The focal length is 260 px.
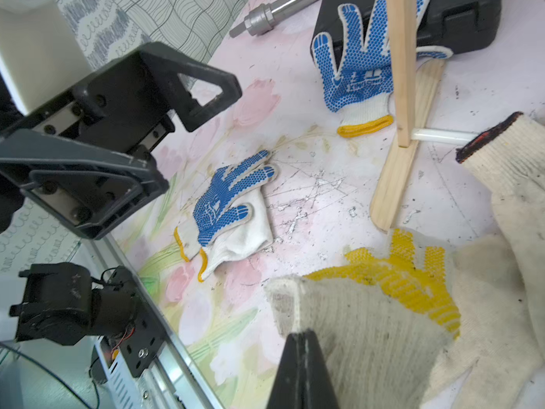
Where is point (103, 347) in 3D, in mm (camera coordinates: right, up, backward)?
(-282, -225, -475)

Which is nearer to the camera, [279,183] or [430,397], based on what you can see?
[430,397]

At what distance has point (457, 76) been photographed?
0.302m

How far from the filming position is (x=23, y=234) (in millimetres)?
604

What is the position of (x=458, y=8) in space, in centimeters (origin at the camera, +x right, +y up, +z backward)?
(20.8, 20.4, -26.7)

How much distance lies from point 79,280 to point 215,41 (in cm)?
61.8

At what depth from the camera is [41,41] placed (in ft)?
0.540

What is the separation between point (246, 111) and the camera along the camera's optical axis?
512 millimetres

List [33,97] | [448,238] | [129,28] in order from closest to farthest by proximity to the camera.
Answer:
1. [33,97]
2. [448,238]
3. [129,28]

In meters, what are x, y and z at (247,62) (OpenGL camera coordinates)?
(-0.052, 0.290, -0.574)

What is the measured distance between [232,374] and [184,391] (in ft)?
0.256

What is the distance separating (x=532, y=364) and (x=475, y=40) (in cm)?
31.8

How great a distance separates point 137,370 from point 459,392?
0.409 m

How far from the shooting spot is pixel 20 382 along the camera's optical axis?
22.13 inches

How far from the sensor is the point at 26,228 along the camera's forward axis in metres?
0.604

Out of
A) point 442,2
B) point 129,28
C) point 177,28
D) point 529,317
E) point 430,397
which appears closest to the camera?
point 529,317

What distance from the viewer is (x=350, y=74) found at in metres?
0.357

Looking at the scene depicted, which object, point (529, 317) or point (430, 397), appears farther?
point (430, 397)

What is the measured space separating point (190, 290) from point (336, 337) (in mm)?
363

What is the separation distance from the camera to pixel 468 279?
0.224 meters

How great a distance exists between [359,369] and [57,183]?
0.172m

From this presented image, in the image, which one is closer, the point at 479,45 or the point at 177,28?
the point at 479,45

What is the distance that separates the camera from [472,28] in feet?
0.900
